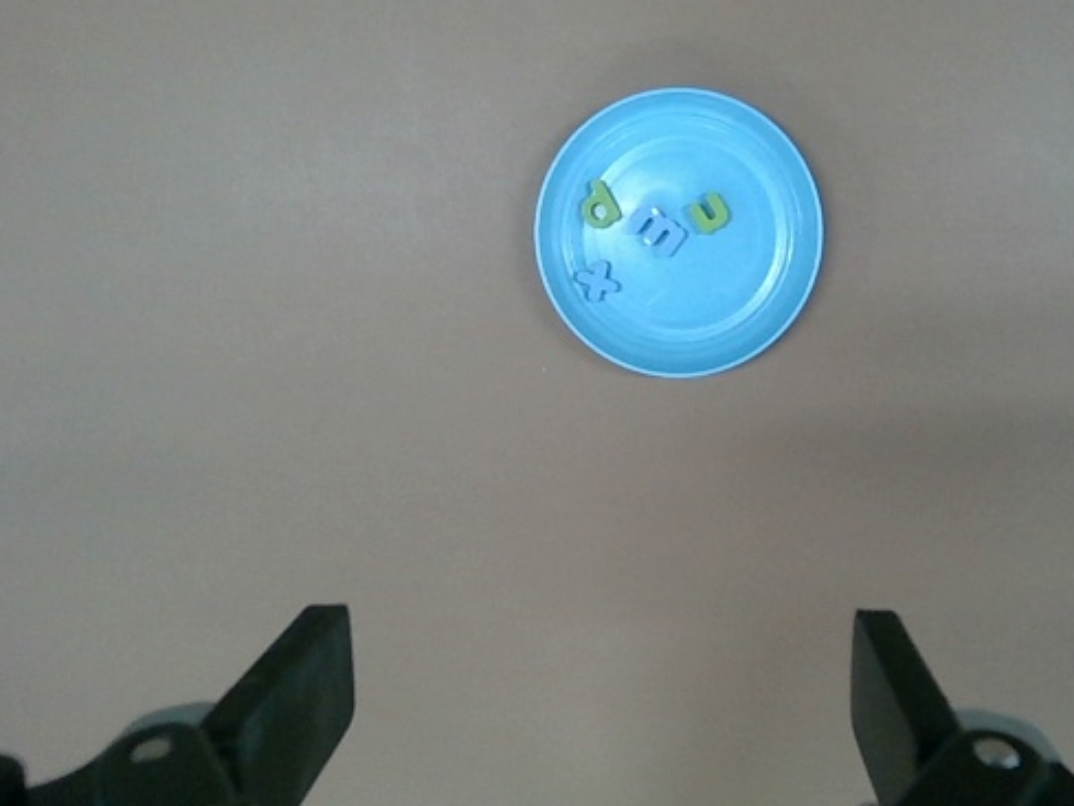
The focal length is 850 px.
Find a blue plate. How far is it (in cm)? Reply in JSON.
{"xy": [679, 216], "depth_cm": 60.9}
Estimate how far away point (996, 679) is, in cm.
65.0
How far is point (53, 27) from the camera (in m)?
0.611
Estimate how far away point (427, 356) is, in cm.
63.2
